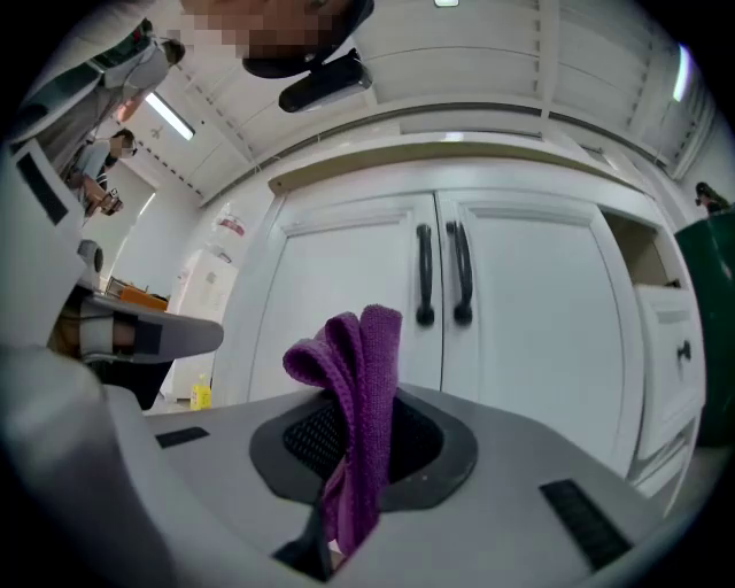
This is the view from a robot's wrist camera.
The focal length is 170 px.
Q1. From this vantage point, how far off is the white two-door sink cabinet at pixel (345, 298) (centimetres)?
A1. 20.2

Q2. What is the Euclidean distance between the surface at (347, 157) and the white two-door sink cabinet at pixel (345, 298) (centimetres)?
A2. 26.3

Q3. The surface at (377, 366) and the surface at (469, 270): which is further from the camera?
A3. surface at (469, 270)

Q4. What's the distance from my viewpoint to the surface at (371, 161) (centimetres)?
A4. 26.9

